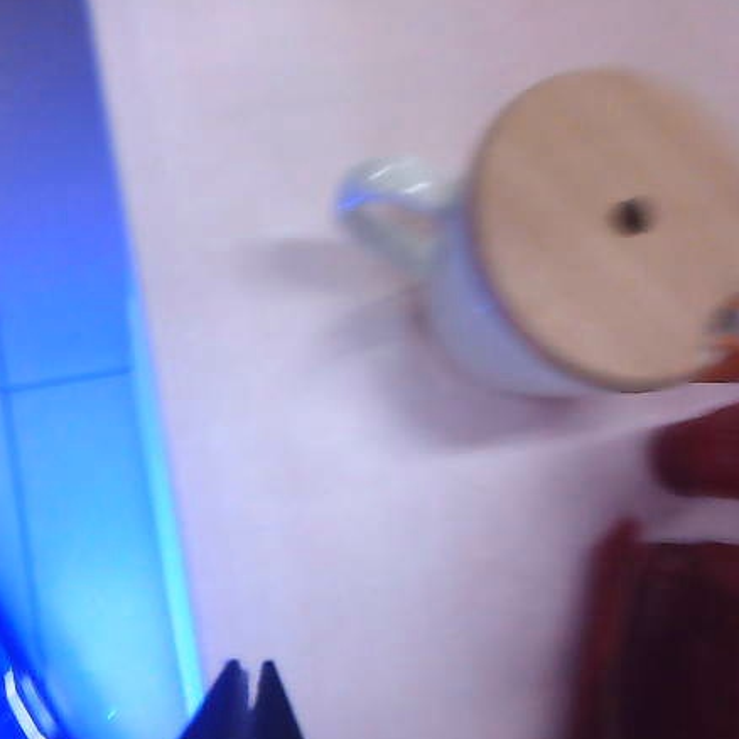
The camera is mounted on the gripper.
- required jaw opening for the wooden lid at (620, 216) (centimetres): 9
- depth reading for the wooden lid at (620, 216) (centimetres): 24
